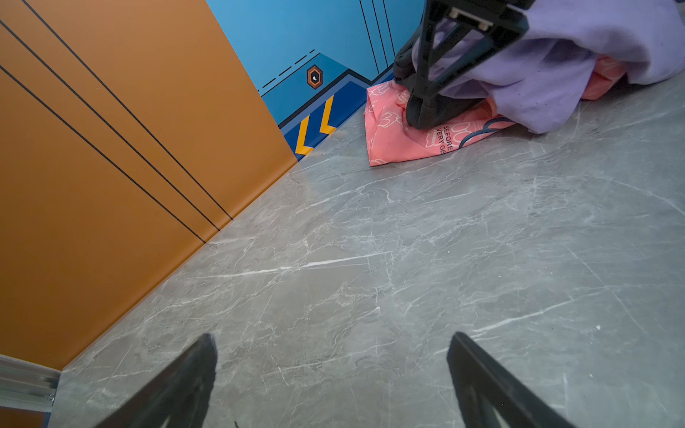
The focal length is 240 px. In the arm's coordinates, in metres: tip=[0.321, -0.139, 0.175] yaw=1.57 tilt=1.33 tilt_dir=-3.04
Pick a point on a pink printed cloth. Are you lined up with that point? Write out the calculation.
Pink printed cloth: pixel (396, 143)
Where the gripper would land if lowered straight down: (410, 422)
Offset right in the image: about 0.065 m, ignoring height (the point only appears left of the landing spot because of the viewpoint)
Offset up in the image: about 0.329 m
Image right, in the arm's axes = (cos(yaw), sin(yaw)) = (cos(1.57), sin(1.57)) = (0.001, 1.000)
Image up, in the arm's axes = (-sin(yaw), cos(yaw)) = (-1.000, 0.001)
Move = offset right * image right + offset up * image up = 0.065 * (0.001, 1.000) + 0.329 * (-1.000, 0.001) = (-0.329, 0.065) m
Goal = tip + move = (0.321, -0.139) + (-0.329, 0.065) = (-0.008, -0.074) m
Length of the move = sqrt((-0.329)^2 + 0.065^2) = 0.335 m
Lined up (within 0.02 m)? 0.335 >= 0.02, so no
